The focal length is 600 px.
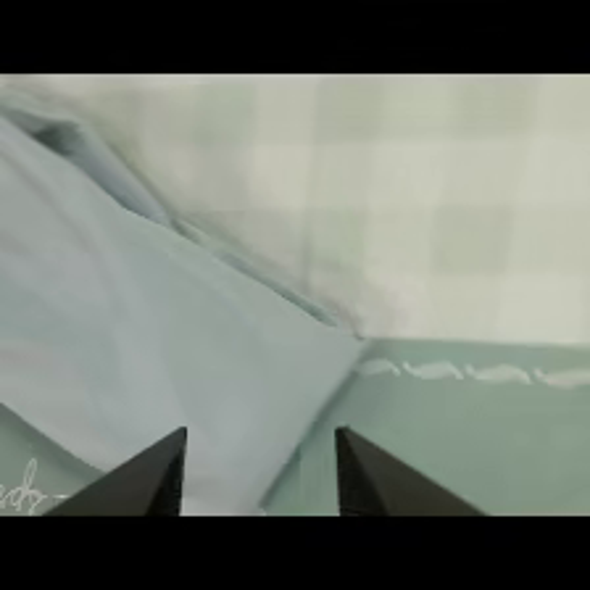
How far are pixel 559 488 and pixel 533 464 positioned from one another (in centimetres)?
1.8

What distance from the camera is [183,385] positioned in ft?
1.299

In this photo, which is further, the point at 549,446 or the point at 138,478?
the point at 549,446

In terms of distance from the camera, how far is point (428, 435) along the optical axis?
35.9 cm

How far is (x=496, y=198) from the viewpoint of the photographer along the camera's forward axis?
334 mm

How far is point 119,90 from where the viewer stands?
1.344 feet

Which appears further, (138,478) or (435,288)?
(435,288)

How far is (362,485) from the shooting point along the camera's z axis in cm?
16.5

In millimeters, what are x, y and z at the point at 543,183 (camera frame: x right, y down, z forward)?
(154, -77, 324)

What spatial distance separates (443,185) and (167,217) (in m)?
0.179

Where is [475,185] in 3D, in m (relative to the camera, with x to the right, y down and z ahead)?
(0.122, -0.079, 0.336)

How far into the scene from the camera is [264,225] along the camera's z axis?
0.385 m

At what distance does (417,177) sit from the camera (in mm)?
347

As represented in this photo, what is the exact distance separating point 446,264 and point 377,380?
8.0 centimetres

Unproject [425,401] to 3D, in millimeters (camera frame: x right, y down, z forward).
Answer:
(100, 44, 358)

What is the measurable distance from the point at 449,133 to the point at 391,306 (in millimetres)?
103

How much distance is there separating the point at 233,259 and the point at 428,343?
5.26 inches

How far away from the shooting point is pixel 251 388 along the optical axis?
0.389 meters

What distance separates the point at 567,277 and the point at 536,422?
0.081 m

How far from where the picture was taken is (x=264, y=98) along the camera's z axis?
37.2cm
